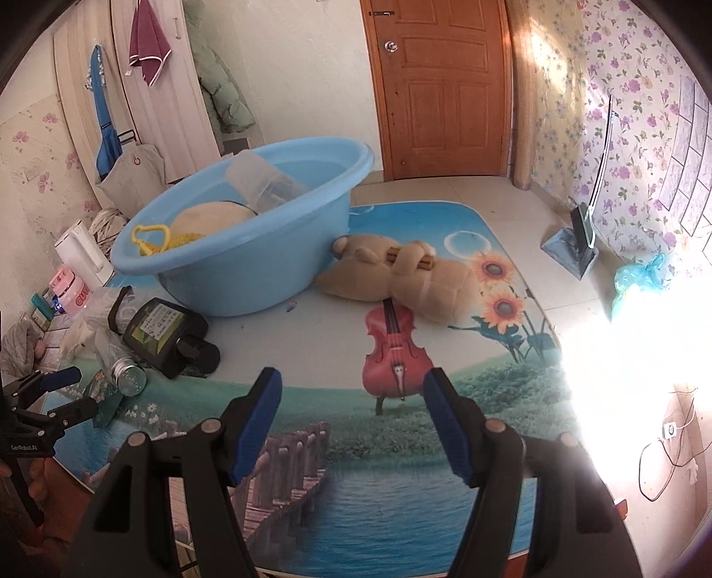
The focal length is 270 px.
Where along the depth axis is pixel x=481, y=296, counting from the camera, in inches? Estimated at 7.9 in.
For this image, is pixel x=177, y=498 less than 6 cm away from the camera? nope
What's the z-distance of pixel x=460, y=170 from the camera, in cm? 157.8 cm, roughly.
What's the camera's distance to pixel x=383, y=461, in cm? About 12.9 cm from the camera.
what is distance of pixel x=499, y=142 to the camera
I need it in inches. 55.3 in, roughly.
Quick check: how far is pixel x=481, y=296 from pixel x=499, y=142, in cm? Estimated: 181.9 cm.
